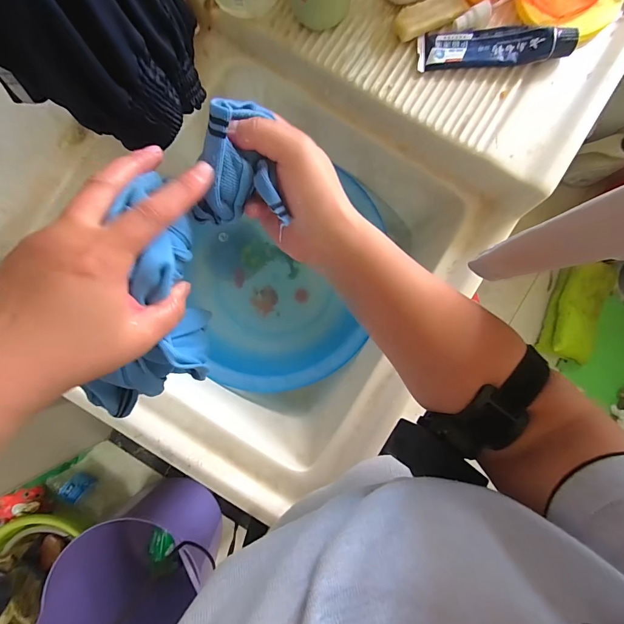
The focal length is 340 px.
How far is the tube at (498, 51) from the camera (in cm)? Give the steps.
Opposite edges: (416, 51), (578, 42)
Physical size: about 18.0 cm
Size in the image = sqrt((578 - 416)^2 + (51 - 42)^2) = 162 px
Distance from the camera = focal length * physical size / size in the image = 340 * 18.0 / 162 = 37.8 cm
